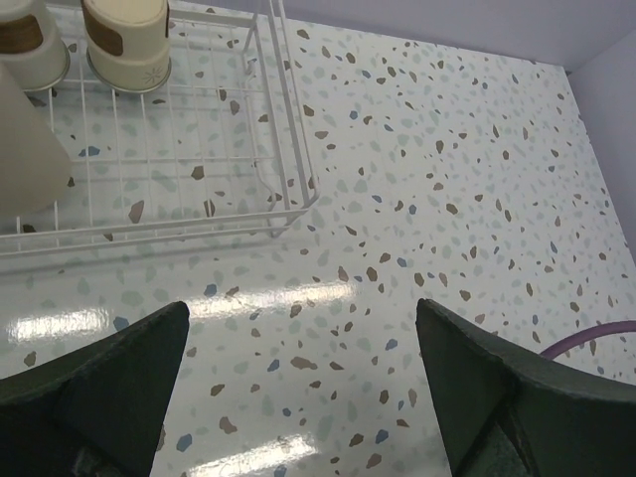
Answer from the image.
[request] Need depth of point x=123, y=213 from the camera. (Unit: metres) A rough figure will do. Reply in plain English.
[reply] Measured from the camera, point x=123, y=213 is 0.39 m away.
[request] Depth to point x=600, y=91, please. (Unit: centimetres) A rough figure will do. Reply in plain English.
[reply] Point x=600, y=91 lies at roughly 78 cm from the camera.
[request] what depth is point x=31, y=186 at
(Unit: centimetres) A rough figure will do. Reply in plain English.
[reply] Measured from the camera, point x=31, y=186 is 30 cm away.
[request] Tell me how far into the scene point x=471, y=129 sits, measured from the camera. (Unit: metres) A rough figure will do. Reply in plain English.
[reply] Seen from the camera, point x=471, y=129 lies at a depth of 0.64 m.
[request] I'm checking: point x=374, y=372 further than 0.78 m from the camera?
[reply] no
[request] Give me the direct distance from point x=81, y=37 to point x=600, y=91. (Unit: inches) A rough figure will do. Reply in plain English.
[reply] The distance separating point x=81, y=37 and point x=600, y=91 is roughly 36 in.
